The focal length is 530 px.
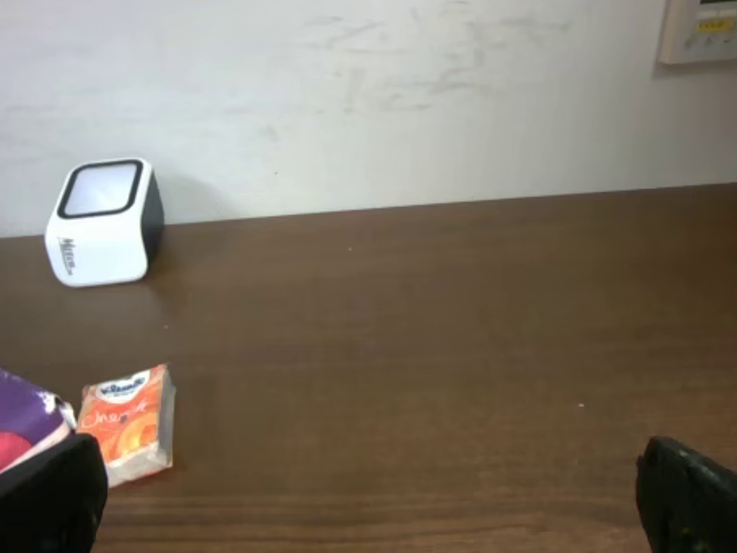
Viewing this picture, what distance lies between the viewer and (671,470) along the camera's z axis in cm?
8.5

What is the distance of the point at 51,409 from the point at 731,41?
695 mm

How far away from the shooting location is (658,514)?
8.9 cm

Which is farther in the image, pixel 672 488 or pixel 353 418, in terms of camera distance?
pixel 353 418

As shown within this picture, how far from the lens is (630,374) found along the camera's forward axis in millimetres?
355

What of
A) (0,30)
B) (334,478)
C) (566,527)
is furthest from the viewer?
(0,30)

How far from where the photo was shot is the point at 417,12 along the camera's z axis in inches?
20.80

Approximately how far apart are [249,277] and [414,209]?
0.719 feet

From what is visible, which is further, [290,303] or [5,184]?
[5,184]

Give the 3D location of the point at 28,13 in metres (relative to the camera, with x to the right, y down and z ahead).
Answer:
(-0.339, -0.262, 0.516)

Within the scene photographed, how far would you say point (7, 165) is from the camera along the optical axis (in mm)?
594

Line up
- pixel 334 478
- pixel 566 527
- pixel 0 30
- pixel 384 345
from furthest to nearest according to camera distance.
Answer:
pixel 0 30 → pixel 384 345 → pixel 334 478 → pixel 566 527

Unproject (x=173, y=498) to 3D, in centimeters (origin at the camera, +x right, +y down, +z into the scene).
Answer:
(-10.9, 12.4, 29.4)

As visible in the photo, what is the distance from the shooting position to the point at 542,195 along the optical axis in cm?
63.2

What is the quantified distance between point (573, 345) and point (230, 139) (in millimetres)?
418

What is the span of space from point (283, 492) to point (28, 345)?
0.920 ft

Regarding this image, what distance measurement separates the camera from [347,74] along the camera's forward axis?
557 millimetres

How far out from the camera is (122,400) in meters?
0.327

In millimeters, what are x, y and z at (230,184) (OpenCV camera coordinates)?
(-162, -108, 616)

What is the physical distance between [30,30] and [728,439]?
68.4 centimetres

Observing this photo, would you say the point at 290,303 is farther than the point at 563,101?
No

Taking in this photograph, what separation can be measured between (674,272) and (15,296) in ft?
2.015

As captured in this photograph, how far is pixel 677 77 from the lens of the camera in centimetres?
57.1
